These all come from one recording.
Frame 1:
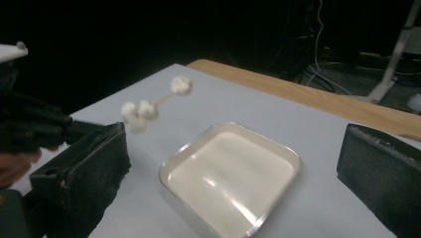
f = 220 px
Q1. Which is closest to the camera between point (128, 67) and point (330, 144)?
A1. Point (330, 144).

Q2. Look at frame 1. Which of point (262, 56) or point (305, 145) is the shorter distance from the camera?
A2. Point (305, 145).

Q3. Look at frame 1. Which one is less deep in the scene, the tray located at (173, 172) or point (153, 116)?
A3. Point (153, 116).

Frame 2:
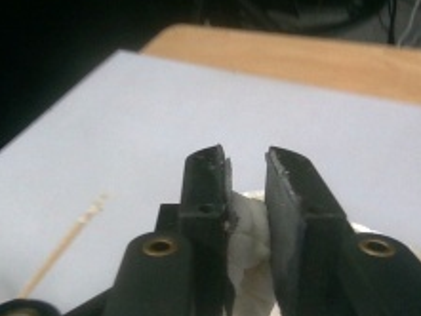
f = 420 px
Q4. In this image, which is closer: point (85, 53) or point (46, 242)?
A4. Point (46, 242).

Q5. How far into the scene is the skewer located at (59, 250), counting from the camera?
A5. About 333mm.

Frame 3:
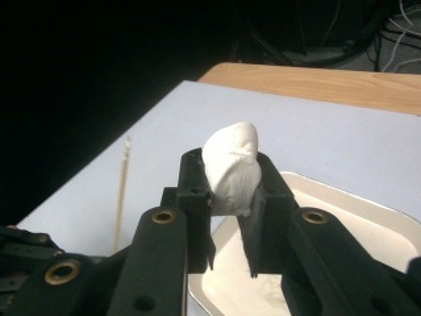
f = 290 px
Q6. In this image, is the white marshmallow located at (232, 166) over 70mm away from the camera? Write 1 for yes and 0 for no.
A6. 1

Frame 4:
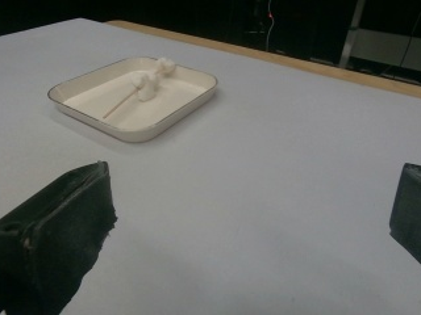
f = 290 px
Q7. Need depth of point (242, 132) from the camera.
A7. About 287mm.

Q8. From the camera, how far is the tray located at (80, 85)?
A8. About 350mm.

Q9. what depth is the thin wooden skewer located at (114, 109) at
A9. About 317mm.

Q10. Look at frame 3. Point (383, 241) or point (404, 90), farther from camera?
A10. Point (404, 90).

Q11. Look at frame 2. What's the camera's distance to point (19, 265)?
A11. About 335mm.

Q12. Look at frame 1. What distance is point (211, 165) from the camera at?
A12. About 311mm.

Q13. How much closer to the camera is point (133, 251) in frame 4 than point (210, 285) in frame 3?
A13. 72mm.

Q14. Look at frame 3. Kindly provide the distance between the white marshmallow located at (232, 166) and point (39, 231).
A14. About 434mm.

